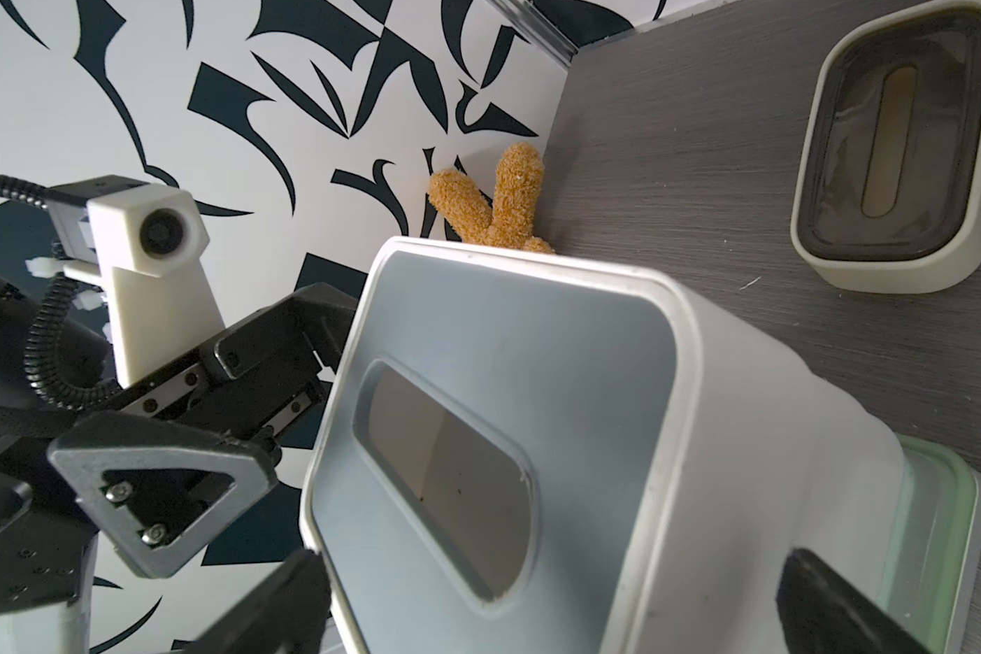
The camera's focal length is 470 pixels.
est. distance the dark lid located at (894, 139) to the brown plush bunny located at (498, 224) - 0.490 meters
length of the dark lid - 0.181 meters
